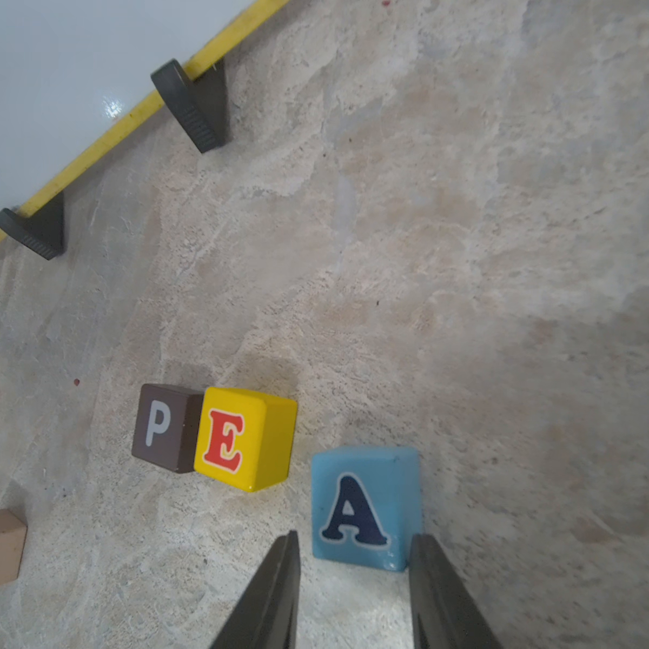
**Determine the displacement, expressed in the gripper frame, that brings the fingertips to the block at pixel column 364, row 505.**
Reaching the block at pixel column 364, row 505 means the fingers travel 0.2 cm to the right, 0.9 cm up and 0.7 cm forward.

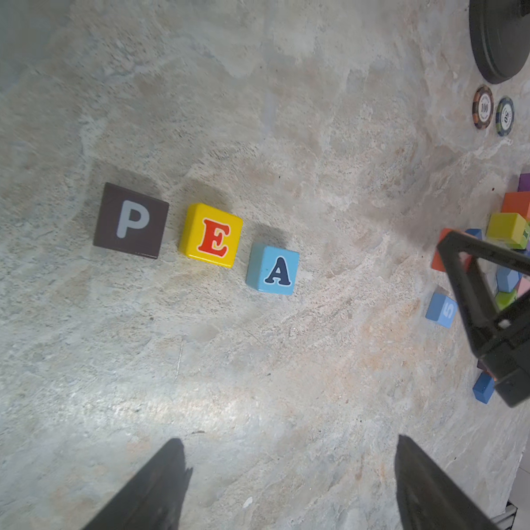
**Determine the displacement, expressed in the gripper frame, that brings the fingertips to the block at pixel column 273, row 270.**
Reaching the block at pixel column 273, row 270 means the fingers travel 1.3 cm to the left, 0.5 cm up and 11.3 cm forward.

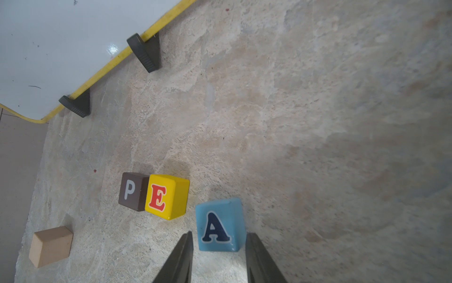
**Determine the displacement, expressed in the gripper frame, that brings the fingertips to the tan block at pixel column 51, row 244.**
Reaching the tan block at pixel column 51, row 244 means the fingers travel 21.7 cm to the left, 10.4 cm down and 6.7 cm forward.

